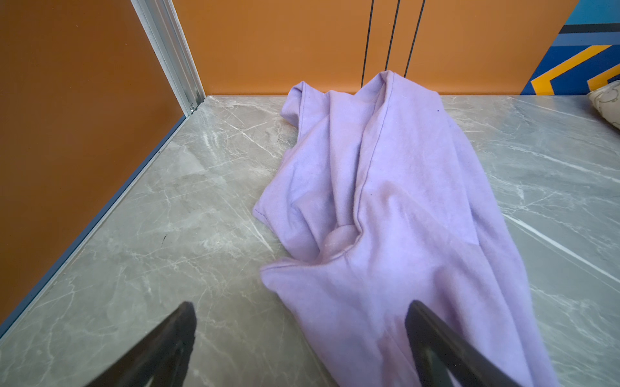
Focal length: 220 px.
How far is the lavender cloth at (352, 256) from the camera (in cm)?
15.8
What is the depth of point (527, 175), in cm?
23.7
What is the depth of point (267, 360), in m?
0.15
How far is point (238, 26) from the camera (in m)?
0.37
